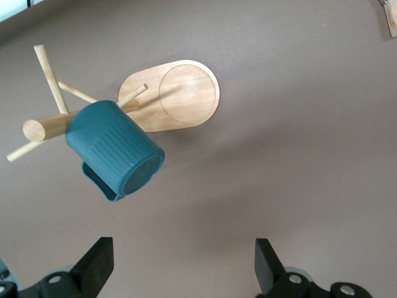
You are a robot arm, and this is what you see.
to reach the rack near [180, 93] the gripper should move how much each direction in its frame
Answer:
1.2 in to the left, then 5.9 in up, then 13.6 in forward.
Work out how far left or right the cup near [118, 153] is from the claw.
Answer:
3.2 in to the left.
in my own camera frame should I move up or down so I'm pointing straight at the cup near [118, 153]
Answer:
Up.
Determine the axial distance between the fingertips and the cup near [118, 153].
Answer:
4.3 in.
